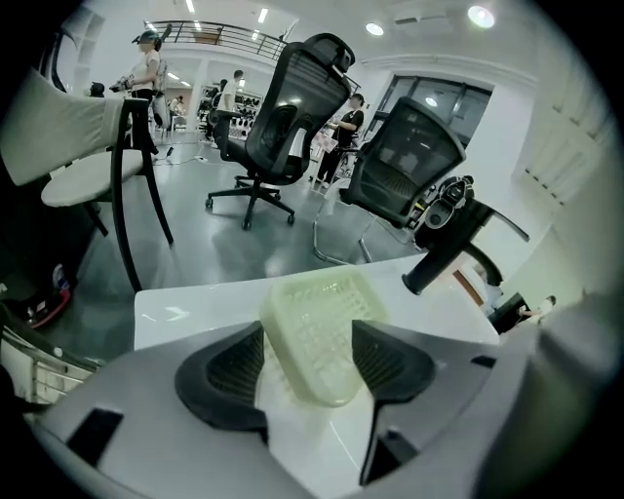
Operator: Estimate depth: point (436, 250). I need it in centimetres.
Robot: 19.0
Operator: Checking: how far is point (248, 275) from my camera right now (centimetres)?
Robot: 68.1
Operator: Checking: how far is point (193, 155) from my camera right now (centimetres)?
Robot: 161.4
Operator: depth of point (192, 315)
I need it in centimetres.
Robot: 8.9
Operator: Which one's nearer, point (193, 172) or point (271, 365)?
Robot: point (271, 365)
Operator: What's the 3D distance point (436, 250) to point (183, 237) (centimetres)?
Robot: 102.3
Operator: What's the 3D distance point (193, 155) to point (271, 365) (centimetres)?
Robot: 271.3
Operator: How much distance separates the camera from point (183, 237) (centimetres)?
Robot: 67.2
